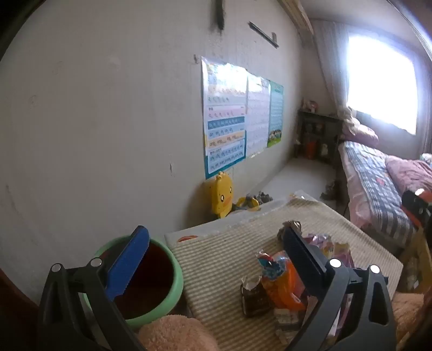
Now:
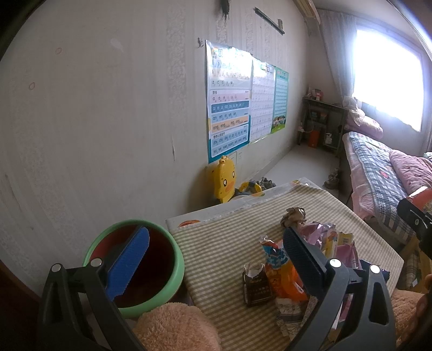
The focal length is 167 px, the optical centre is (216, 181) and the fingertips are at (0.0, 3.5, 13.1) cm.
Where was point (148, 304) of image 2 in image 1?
[149, 315]
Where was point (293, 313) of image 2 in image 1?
[291, 322]
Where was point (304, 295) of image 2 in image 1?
[301, 305]
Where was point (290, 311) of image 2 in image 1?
[288, 321]
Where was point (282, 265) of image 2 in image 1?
[279, 277]
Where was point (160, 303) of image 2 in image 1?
[160, 314]
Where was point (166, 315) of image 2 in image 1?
[166, 326]
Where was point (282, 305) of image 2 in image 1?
[280, 315]
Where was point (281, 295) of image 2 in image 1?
[279, 306]
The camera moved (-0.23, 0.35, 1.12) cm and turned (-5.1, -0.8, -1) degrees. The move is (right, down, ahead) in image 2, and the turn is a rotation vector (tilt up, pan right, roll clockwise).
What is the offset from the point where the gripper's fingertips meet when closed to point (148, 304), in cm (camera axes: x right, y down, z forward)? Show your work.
In image 1: (149, 315)
Lens distortion: too large to triangulate
Depth ~ 19.4 cm
Right of the camera ~ -10.7 cm
Down from the camera ~ 19.3 cm
From the fingertips = (right, down, depth) - fingertips = (-10.7, 19.3, 19.4) - (0.0, 3.5, 13.1) = (-10.7, 15.8, 6.3) cm
Between the fingers? no
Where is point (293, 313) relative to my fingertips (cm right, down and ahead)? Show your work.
In image 1: (291, 322)
Lens distortion: too large to triangulate
Depth ~ 18.0 cm
Right of the camera ~ 12.2 cm
Down from the camera ~ 20.8 cm
From the fingertips = (right, down, depth) - fingertips = (12.2, 20.8, 18.0) - (0.0, 3.5, 13.1) = (12.2, 17.3, 4.9) cm
Between the fingers? no
